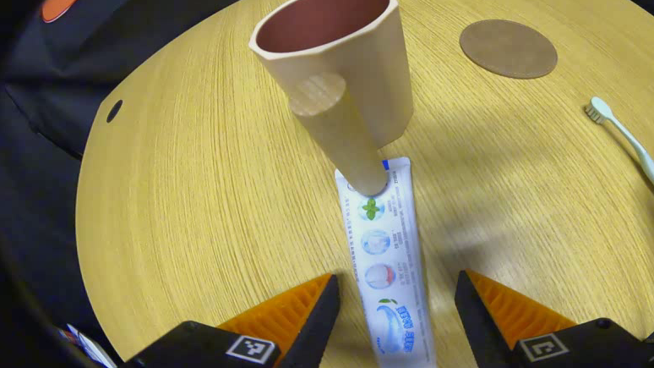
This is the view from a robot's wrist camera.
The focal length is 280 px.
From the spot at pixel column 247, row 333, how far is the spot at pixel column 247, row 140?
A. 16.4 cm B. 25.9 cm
A. 16.4 cm

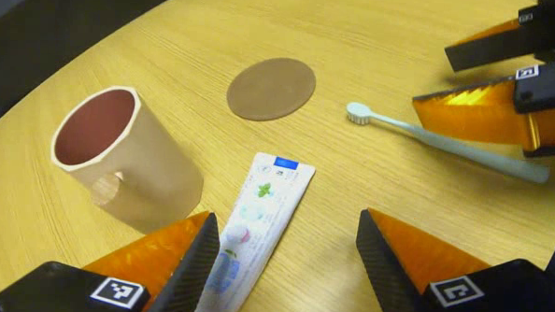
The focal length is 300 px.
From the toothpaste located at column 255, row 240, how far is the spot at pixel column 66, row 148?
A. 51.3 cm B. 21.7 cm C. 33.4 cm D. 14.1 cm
D. 14.1 cm

